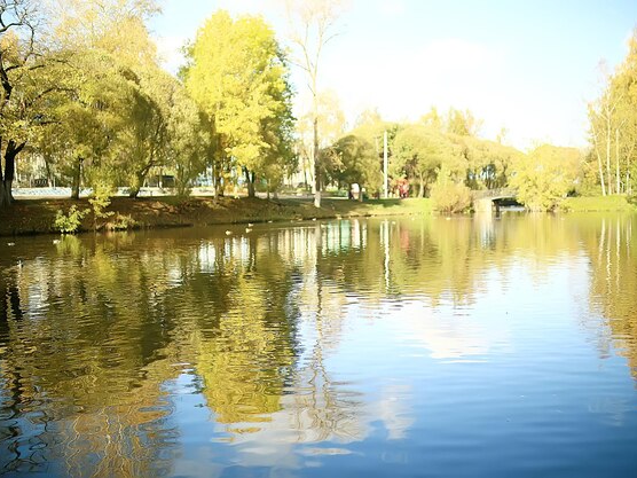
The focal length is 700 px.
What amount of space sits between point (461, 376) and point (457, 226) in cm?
4345

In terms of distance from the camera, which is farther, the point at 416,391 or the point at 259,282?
the point at 259,282

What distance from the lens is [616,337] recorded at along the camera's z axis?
12521 mm

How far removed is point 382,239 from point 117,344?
93.2 feet

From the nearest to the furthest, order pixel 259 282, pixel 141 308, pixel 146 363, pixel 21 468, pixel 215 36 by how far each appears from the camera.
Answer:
pixel 21 468
pixel 146 363
pixel 141 308
pixel 259 282
pixel 215 36

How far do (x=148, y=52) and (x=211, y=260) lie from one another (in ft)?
137

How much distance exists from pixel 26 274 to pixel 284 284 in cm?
959

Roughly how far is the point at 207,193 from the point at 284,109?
16.8 m

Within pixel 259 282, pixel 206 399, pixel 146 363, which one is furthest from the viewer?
pixel 259 282

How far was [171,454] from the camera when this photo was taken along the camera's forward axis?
748 cm

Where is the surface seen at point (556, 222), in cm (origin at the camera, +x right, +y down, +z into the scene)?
(1942, -131, 5656)

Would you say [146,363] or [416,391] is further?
[146,363]

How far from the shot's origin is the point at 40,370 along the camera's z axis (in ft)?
36.1

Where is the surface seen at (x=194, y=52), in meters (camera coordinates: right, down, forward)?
(-11.87, -17.85, 66.87)

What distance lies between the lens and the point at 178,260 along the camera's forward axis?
2813 cm

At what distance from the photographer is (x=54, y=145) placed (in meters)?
45.1

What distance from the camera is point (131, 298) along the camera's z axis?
18288 mm

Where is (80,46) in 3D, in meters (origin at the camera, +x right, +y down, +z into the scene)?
(-16.58, -13.42, 48.96)

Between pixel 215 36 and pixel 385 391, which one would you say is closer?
pixel 385 391

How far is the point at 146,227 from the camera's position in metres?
52.7

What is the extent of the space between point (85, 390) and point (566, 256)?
22381 millimetres

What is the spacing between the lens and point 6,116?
134 feet

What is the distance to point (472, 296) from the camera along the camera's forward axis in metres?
17.6
